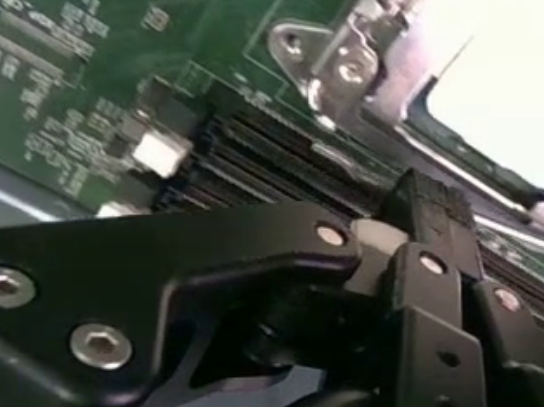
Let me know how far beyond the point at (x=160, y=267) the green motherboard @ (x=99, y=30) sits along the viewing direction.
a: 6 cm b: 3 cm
a
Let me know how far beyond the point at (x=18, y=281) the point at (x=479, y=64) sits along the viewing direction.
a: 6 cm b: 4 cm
a
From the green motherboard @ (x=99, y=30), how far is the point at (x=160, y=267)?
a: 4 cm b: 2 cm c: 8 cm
c
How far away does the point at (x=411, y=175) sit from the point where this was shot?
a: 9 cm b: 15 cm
b
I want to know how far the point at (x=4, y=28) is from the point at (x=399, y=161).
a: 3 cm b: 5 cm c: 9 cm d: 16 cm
c
